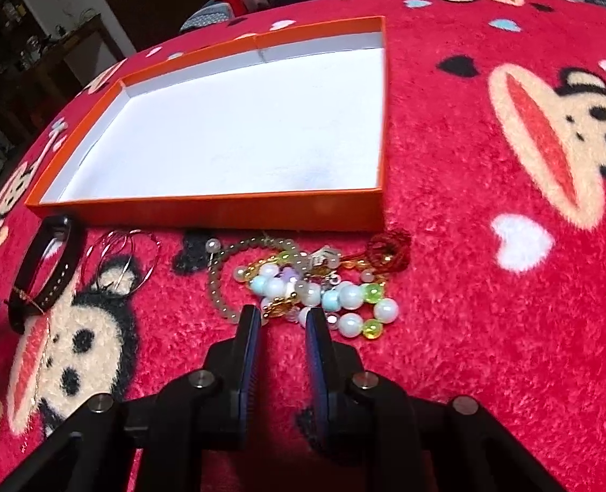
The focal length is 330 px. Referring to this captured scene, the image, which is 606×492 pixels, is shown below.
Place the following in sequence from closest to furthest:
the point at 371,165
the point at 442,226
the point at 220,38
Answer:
1. the point at 442,226
2. the point at 371,165
3. the point at 220,38

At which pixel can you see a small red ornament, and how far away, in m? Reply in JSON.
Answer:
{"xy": [387, 247], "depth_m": 0.137}

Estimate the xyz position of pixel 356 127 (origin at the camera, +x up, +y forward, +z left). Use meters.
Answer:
(0.072, 0.190, -0.033)

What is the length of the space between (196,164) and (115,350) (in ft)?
0.434

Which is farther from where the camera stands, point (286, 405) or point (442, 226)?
point (442, 226)

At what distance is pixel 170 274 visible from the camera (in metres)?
0.169

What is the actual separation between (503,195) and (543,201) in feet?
0.076

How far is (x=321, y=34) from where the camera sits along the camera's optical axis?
0.782 feet

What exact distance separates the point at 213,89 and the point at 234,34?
15.9cm

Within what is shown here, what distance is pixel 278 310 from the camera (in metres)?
0.138

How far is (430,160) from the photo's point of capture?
167mm

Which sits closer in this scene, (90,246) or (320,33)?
(90,246)

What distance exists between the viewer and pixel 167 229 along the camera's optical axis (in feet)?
0.621

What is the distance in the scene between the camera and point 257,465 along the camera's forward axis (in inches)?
4.16

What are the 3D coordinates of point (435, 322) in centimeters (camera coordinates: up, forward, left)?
(-3.1, 12.2, -5.3)

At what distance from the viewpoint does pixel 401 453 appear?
5.6 centimetres

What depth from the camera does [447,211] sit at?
5.81 inches

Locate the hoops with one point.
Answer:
[128, 255]

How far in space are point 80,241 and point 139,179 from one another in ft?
0.218
